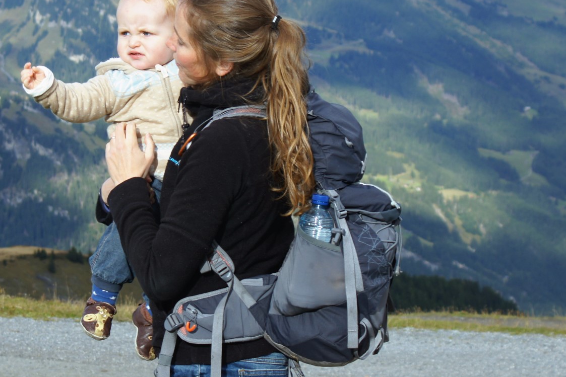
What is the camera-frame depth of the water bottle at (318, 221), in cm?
339.8
